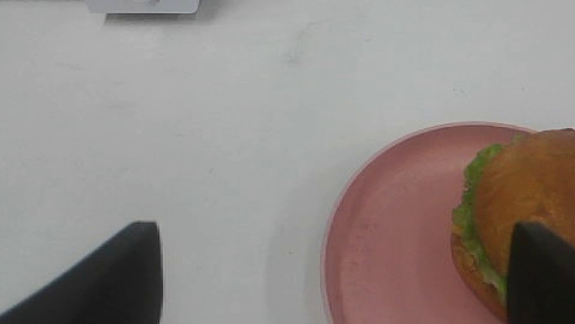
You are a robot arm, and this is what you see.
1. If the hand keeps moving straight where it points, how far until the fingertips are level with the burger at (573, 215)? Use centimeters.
about 14 cm
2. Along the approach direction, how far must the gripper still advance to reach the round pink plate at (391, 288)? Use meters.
about 0.20 m
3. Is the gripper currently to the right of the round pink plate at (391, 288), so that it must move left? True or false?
false
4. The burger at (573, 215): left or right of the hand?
right
